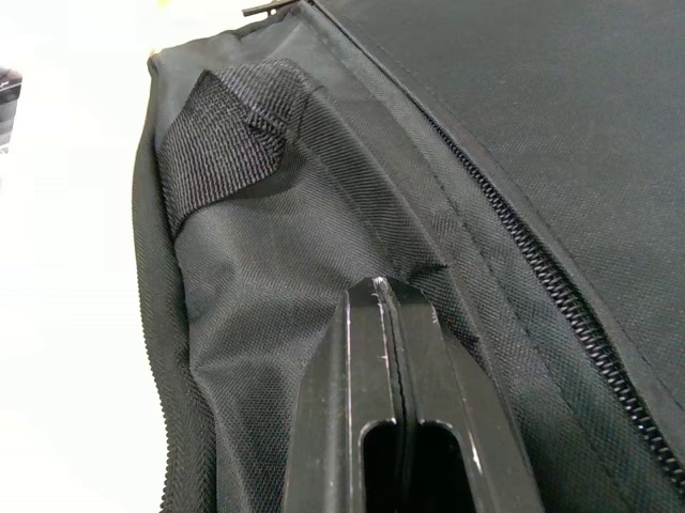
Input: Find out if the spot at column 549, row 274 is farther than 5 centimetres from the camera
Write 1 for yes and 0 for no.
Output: 1
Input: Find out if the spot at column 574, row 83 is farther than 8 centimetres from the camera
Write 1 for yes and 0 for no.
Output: 1
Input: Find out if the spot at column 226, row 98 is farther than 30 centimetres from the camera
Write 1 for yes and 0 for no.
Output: 0
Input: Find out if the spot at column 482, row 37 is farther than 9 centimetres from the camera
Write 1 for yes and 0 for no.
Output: 1
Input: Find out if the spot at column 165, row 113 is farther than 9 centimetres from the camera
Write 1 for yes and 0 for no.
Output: 1
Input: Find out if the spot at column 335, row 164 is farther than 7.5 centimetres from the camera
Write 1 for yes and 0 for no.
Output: 1
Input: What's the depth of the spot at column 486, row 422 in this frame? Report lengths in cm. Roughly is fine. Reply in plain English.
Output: The image puts the spot at column 486, row 422 at a depth of 6 centimetres.
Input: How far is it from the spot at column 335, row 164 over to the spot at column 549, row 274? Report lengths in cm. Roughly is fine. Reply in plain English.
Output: The spot at column 335, row 164 and the spot at column 549, row 274 sit about 6 centimetres from each other.
